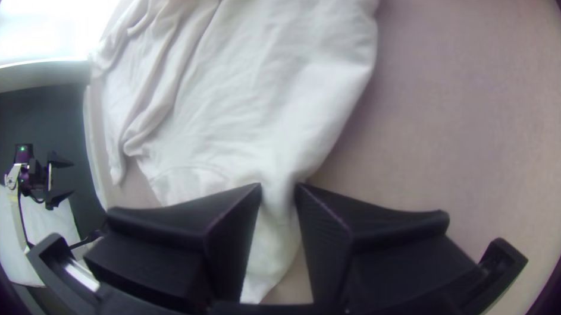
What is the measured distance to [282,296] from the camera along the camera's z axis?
6.36 inches

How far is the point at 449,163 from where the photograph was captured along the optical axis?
0.253ft

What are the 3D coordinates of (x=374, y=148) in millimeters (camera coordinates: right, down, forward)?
(48, -4, 97)

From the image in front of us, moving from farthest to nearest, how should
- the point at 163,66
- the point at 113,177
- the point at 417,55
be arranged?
the point at 113,177 > the point at 163,66 > the point at 417,55

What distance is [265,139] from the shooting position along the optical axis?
124mm

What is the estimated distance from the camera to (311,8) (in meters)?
0.090

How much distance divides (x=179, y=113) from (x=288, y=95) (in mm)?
110

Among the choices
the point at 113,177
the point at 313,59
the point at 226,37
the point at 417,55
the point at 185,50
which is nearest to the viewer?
the point at 417,55

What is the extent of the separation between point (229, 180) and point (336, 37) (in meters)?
0.116

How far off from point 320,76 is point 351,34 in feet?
0.093

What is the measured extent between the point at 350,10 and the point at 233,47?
0.265 ft

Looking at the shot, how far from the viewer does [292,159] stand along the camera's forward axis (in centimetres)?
11.0

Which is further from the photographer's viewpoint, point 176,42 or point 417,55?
point 176,42

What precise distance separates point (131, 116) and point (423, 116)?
0.275 m

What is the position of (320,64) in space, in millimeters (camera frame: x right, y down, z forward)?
(21, -48, 98)

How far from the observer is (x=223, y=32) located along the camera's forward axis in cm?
12.0

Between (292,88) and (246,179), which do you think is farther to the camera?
(246,179)

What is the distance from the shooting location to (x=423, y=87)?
77 mm

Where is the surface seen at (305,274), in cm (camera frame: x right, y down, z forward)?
(1.9, 9.2, 14.0)

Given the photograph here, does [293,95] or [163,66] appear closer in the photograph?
[293,95]

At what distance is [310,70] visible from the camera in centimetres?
10.1

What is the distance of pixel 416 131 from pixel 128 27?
0.414 m

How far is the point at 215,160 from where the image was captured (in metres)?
0.151
